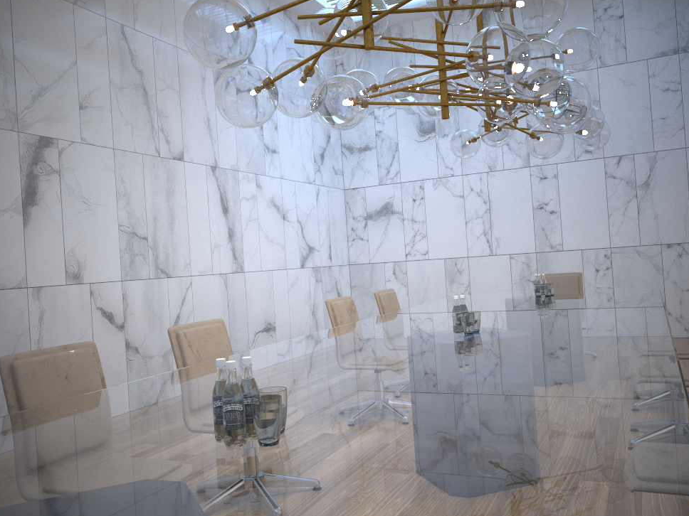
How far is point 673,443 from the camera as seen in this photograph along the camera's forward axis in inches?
54.4

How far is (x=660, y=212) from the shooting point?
8424 millimetres

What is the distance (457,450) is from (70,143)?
199 inches

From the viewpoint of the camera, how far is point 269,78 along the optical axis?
2.77 metres

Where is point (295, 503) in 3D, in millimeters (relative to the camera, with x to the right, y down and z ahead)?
(-92, 458, 1178)

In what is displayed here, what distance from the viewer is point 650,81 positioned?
8.44m

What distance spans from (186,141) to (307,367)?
476cm

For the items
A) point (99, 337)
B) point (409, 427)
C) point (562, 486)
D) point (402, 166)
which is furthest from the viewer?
point (402, 166)

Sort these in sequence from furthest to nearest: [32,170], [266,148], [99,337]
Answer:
[266,148], [99,337], [32,170]

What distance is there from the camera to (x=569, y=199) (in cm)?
892

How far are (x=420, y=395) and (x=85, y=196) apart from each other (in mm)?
4498

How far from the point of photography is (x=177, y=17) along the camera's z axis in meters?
6.90

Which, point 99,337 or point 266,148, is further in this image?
point 266,148

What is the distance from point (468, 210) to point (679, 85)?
322 cm

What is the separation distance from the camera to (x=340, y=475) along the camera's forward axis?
1.32m

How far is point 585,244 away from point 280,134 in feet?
14.8

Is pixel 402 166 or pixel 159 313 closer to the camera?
pixel 159 313

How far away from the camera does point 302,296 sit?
8.97 m

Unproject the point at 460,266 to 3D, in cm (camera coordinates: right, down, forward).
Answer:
(176, 12, 963)

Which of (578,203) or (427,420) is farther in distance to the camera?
(578,203)

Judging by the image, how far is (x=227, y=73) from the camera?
2.74m

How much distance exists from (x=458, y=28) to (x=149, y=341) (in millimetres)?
6567

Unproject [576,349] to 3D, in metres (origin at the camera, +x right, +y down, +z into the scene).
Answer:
(1.01, 0.40, 2.75)
